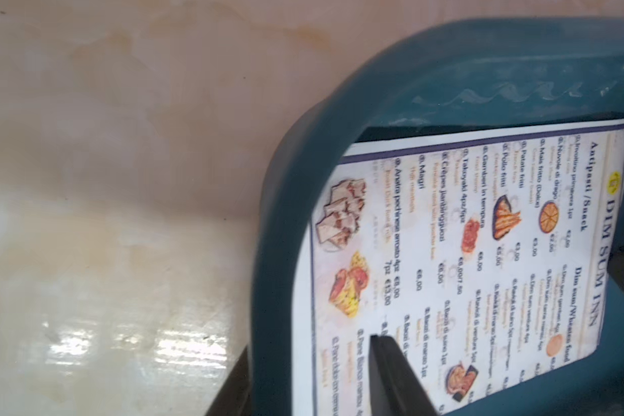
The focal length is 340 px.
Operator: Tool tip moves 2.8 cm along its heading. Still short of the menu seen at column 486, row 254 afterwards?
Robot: yes
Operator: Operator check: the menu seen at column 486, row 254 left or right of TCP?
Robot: That's right.
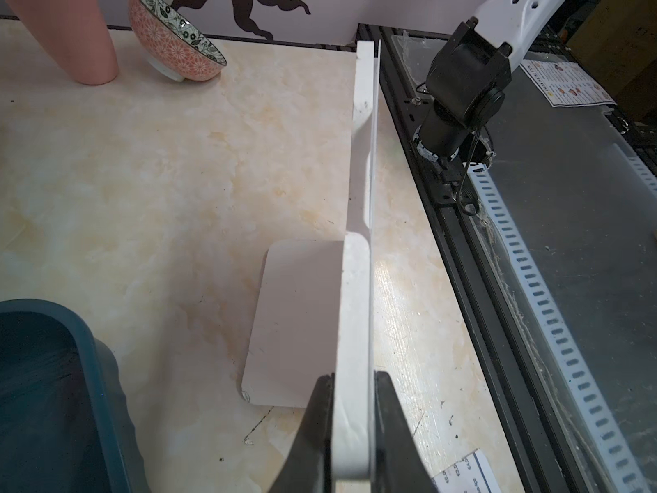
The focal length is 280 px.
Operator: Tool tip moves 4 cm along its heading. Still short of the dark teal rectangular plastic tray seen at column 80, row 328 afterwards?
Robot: yes
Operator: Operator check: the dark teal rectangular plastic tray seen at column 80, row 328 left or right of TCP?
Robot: That's left.
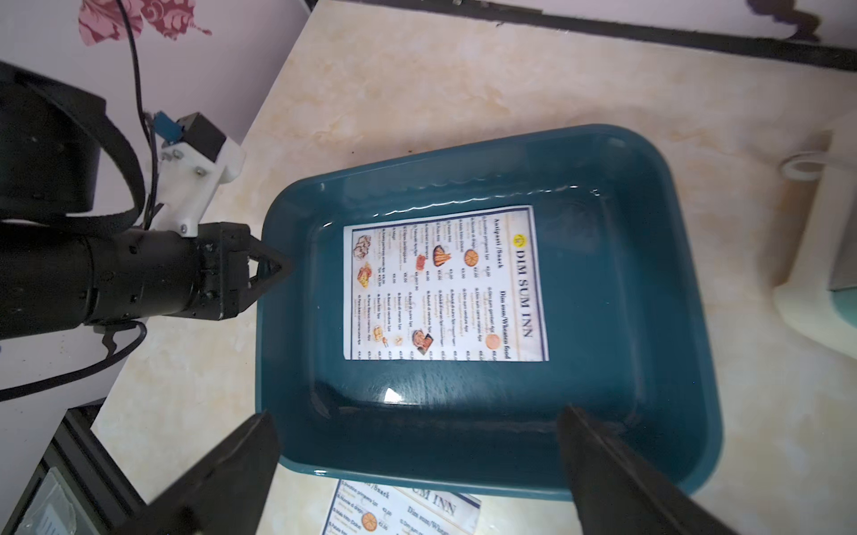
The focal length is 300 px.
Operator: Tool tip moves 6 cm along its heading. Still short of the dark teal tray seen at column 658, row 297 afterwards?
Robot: yes
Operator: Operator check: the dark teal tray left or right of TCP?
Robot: That's right.
